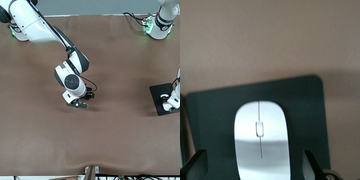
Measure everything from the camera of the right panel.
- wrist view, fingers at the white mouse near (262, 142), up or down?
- up
